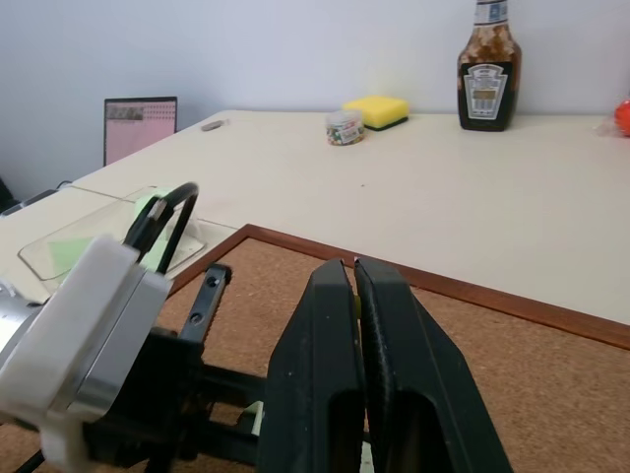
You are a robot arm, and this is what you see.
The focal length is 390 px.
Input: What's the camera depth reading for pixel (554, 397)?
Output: 200 millimeters
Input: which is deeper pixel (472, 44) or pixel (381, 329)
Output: Pixel (472, 44)
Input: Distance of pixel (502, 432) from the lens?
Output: 190 millimeters
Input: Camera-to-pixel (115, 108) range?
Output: 1114 millimeters
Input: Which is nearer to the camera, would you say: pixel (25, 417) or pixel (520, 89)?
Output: Pixel (25, 417)
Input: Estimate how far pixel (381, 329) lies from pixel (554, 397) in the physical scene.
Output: 188 millimeters
